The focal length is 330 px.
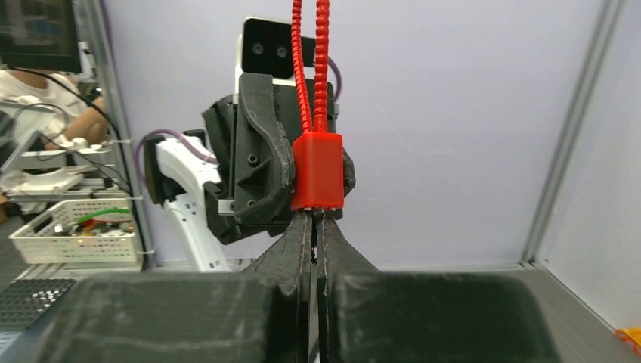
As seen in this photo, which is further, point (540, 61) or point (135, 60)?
point (540, 61)

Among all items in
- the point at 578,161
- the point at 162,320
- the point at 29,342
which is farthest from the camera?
the point at 578,161

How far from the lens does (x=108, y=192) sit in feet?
3.68

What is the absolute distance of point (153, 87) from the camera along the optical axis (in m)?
0.66

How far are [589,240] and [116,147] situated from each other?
1.06 metres

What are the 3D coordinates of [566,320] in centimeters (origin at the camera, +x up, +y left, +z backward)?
(-29.3, -51.9, -68.7)

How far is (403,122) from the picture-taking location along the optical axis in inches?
29.26

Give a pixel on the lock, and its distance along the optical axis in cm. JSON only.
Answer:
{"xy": [317, 170], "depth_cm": 13.0}

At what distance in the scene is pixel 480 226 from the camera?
0.87m

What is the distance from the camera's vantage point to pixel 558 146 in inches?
31.09

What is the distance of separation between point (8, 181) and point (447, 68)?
1445 millimetres

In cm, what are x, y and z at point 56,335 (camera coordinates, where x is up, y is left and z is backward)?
(-1.4, 2.5, -3.0)

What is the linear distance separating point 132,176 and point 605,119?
1.03 m

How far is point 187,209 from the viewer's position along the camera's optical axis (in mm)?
523

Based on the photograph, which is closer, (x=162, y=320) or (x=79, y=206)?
(x=162, y=320)

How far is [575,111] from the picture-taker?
74.8cm

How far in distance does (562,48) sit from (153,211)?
0.99 metres

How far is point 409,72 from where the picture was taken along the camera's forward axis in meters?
0.70
